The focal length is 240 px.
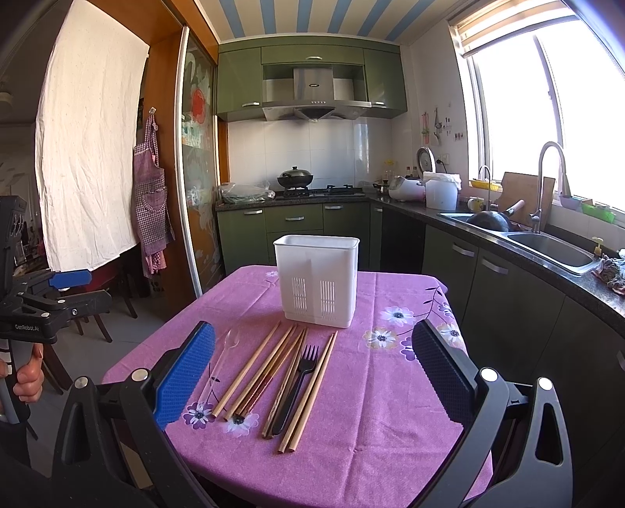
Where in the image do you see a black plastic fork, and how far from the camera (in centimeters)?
(299, 381), 30.6 centimeters

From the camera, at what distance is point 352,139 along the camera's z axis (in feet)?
7.42

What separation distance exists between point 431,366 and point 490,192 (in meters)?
1.50

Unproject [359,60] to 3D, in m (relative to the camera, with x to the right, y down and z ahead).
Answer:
(0.453, -1.820, 1.631)

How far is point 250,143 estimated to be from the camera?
2.18 meters

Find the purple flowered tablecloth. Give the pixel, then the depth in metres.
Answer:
(391, 391), 0.279 metres

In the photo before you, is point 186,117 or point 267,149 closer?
point 186,117

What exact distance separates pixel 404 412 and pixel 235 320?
1.179 ft

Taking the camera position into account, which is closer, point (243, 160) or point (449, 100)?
point (449, 100)

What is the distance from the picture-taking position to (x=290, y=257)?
0.41 m

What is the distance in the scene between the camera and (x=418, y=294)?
52.7 centimetres

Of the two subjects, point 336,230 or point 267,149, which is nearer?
point 336,230

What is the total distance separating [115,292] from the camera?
201.9 cm

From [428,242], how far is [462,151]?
2.925ft

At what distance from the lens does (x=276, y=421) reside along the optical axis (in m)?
0.24

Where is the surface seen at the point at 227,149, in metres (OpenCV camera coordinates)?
(-0.836, -1.097, 2.154)

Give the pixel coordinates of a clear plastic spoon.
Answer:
(221, 362)

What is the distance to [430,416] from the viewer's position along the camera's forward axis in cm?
22.6

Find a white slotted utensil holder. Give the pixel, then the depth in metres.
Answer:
(317, 279), 0.408 metres

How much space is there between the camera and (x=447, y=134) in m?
1.46

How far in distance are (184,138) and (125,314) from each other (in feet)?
5.31
